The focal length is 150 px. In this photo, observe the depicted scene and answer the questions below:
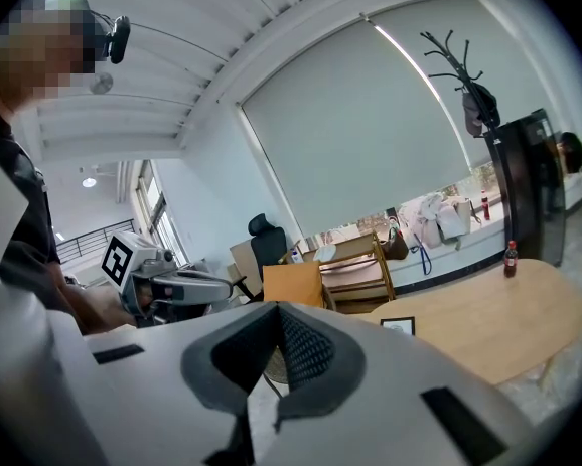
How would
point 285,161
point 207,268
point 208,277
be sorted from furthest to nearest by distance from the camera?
point 207,268
point 285,161
point 208,277

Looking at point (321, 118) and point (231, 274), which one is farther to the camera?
point (231, 274)

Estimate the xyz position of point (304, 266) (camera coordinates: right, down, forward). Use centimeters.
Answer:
(7.6, 18.3, 83.1)

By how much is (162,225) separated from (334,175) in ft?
14.85

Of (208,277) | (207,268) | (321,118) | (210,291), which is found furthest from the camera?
(207,268)

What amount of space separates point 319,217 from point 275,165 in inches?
29.23

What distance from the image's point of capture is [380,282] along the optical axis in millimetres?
1218

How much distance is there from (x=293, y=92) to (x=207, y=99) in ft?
3.37

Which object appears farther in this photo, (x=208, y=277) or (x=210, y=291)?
(x=208, y=277)

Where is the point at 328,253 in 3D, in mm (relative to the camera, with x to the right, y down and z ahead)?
(291, 155, 1161)

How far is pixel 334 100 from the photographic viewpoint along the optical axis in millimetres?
1108

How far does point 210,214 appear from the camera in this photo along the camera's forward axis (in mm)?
1937

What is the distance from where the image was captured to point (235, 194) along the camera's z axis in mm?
1648

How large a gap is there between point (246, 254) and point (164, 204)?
3.08 m

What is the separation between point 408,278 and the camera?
112.7 cm

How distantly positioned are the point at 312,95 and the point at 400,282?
1.90 m

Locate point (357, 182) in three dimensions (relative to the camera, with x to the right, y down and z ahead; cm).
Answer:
(60.4, -44.7, 128.2)

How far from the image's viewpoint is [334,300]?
1.48 metres

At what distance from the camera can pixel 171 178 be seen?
217.6 cm

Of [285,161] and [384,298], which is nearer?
[384,298]

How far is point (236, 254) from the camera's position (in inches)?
73.36

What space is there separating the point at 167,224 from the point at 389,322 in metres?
4.58

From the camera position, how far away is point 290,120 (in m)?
1.34
